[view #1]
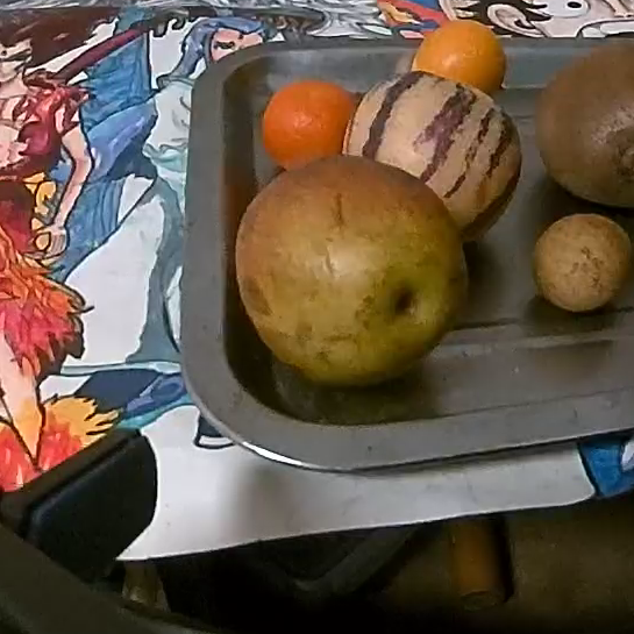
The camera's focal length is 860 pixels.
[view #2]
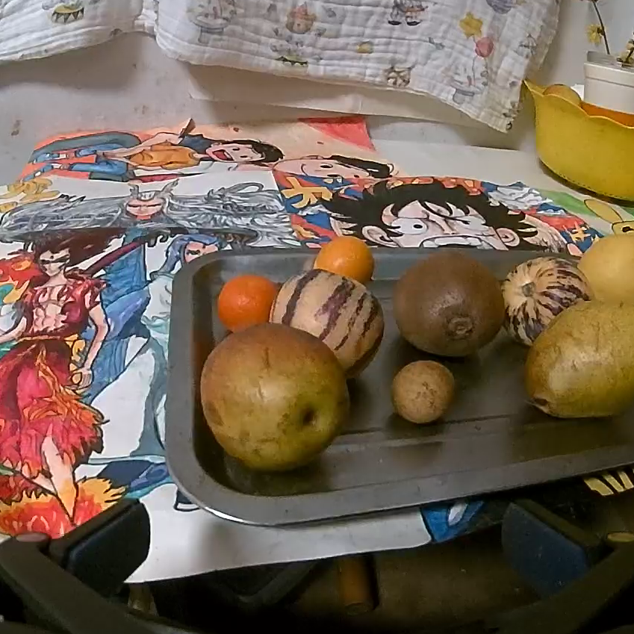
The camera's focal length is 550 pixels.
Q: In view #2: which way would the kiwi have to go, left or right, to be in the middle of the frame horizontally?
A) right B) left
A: B)
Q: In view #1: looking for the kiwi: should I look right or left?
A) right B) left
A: A)
